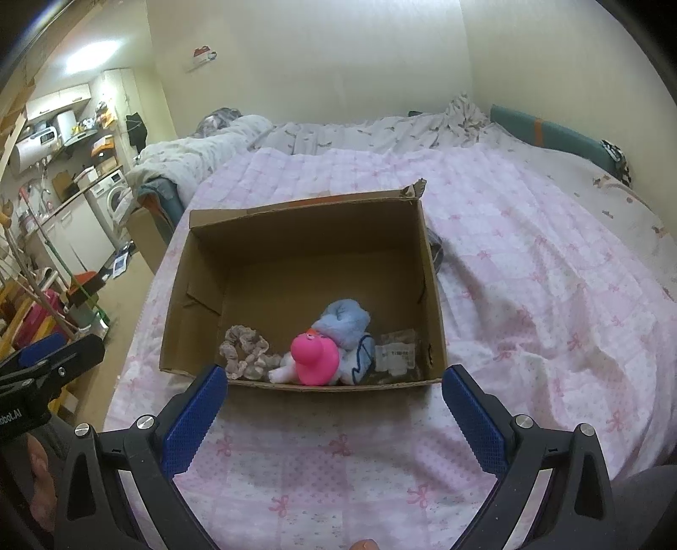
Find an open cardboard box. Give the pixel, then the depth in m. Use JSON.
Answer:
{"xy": [203, 271], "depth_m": 0.319}

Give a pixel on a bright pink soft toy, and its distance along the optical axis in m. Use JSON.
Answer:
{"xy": [315, 357], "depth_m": 0.219}

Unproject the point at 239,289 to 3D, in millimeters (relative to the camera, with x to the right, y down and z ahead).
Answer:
(-142, -5, 365)

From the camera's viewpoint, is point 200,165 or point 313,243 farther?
point 200,165

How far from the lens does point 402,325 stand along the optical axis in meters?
0.303

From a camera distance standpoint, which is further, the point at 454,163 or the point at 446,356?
the point at 454,163

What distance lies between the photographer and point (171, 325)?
0.249 metres

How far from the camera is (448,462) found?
188 mm

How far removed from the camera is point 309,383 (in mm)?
224

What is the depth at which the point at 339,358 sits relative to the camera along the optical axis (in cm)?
24.8

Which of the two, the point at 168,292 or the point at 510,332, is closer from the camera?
the point at 510,332

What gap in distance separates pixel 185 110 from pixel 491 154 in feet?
6.189

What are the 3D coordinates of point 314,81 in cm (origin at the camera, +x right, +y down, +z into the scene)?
(-14.2, -134.6, 124.9)

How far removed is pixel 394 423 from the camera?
0.736ft

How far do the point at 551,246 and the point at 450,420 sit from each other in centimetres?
34.1

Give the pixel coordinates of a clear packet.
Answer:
(396,350)

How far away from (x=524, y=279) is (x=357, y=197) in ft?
0.994

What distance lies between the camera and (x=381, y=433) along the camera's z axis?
22.2cm

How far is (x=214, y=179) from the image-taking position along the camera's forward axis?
673 millimetres

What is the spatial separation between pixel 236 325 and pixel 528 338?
38.2 cm

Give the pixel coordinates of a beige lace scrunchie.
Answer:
(245, 350)
